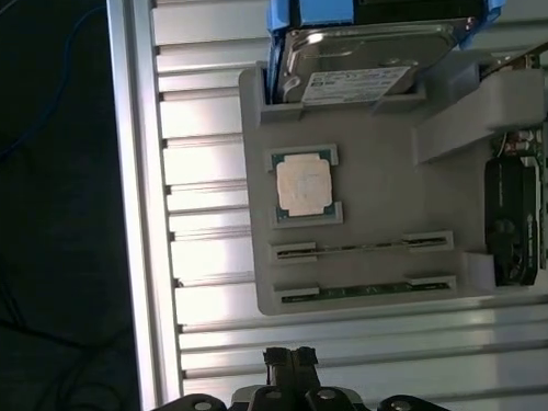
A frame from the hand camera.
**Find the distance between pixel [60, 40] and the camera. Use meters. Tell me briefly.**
Pixel [60, 40] is at a depth of 1.199 meters.

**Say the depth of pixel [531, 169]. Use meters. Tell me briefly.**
Seen from the camera, pixel [531, 169] lies at a depth of 0.296 meters.

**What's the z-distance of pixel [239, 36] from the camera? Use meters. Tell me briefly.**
Pixel [239, 36] has a depth from the camera of 0.376 meters.

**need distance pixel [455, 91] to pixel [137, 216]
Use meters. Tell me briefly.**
Taking depth into account, pixel [455, 91] and pixel [137, 216] are 0.286 meters apart.

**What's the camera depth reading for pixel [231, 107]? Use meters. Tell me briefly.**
From where the picture was taken, pixel [231, 107] is about 0.373 meters away.

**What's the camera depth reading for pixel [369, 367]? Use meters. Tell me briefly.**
Looking through the camera, pixel [369, 367] is about 0.368 meters away.

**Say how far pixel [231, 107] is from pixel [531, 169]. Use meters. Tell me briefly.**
The estimated distance from pixel [531, 169] to pixel [231, 107] is 0.231 meters.

